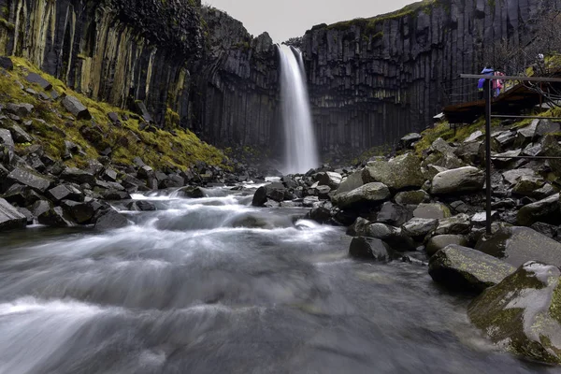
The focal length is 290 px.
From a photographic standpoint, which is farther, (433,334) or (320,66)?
(320,66)

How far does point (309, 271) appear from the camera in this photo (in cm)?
556

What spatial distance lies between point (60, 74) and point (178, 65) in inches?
597

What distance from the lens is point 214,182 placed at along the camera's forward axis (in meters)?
23.6

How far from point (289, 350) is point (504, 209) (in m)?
6.07

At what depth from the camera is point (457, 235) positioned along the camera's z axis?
564cm

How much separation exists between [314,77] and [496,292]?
5063cm

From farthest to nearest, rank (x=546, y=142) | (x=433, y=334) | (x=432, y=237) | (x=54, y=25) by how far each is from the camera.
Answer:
(x=54, y=25) → (x=546, y=142) → (x=432, y=237) → (x=433, y=334)

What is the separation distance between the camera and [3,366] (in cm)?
285

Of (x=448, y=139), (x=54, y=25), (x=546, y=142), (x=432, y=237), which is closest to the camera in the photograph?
(x=432, y=237)

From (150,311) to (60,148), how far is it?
40.4ft

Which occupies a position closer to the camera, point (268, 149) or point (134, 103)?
point (134, 103)

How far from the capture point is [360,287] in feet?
15.3

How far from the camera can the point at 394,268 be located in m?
5.28

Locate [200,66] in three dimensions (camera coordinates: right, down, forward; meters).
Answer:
(-11.12, -16.72, 40.09)

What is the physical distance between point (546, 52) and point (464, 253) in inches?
853

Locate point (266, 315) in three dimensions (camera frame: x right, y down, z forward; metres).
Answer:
(-0.18, 1.71, 3.83)

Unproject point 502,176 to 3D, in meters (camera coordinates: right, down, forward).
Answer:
(5.98, -0.29, 7.77)

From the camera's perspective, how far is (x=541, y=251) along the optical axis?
431 cm

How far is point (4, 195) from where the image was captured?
7746mm

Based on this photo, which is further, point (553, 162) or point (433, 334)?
point (553, 162)

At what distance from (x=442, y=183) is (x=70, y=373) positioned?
28.4ft

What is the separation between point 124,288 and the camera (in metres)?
4.56
